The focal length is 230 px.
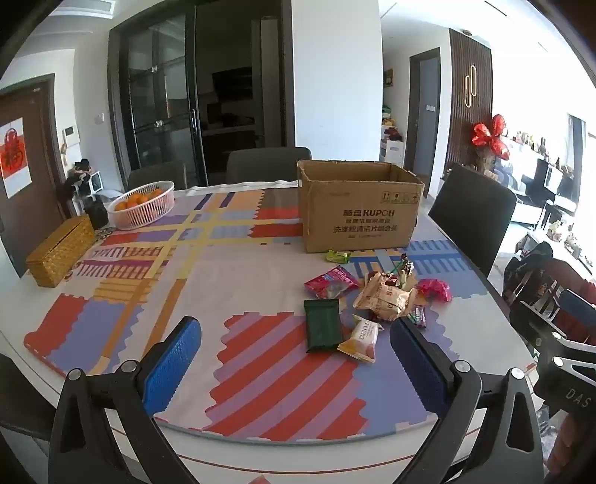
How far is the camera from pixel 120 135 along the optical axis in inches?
53.09

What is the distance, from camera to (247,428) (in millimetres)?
190

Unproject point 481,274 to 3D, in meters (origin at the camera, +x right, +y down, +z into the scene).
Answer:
(0.398, 0.047, 0.369)

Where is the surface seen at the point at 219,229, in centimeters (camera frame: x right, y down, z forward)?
(-18.8, -6.0, 54.6)

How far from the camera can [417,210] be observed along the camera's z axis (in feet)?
1.322

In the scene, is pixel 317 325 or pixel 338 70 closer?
pixel 317 325

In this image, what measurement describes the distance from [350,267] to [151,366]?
1.255 ft

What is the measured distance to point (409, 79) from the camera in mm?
2443

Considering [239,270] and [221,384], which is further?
[239,270]

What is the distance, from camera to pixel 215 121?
3.177 metres

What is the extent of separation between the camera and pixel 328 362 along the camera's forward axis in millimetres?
263

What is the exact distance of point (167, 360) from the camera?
0.072 metres

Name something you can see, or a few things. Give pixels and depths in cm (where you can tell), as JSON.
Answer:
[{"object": "small green candy", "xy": [337, 255], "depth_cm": 42.6}, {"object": "red packet", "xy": [331, 282], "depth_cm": 36.3}, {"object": "open cardboard box", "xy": [357, 208], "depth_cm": 39.5}, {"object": "dark green packet", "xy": [322, 324], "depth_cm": 30.1}, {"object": "tan crinkled bag", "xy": [385, 298], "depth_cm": 29.4}, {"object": "woven yellow box", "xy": [61, 251]}]

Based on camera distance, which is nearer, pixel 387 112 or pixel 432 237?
pixel 432 237

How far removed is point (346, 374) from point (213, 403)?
164 millimetres

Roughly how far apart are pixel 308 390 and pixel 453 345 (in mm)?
219

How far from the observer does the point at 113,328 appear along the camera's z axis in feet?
0.944

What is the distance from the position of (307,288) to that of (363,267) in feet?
0.404
